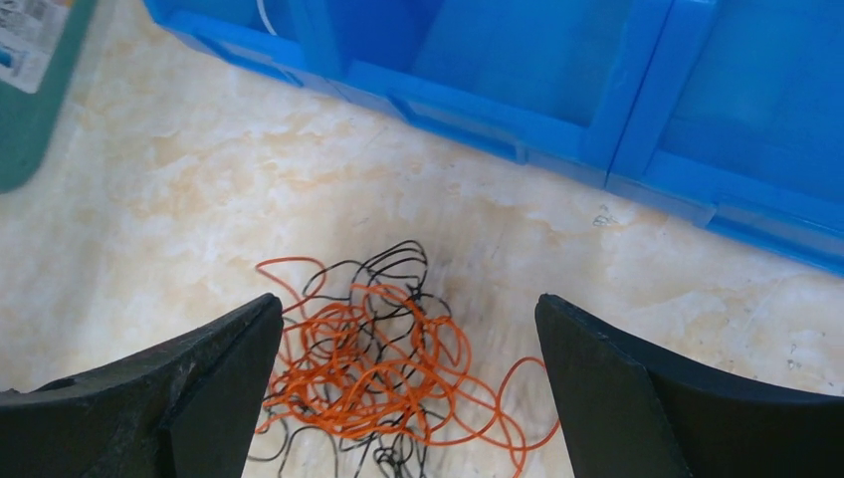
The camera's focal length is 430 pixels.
From the camera's view, to reach the white label at pixel x=27, y=60, which way must the blue bin at pixel x=731, y=154 travel horizontally?

left

Does the blue bin at pixel x=731, y=154 have to move farther from or closer to the camera to get to the white label at pixel x=27, y=60?

farther

As seen in the frame, should the blue bin at pixel x=731, y=154 be carried up or down to reach the white label at pixel x=27, y=60?

up

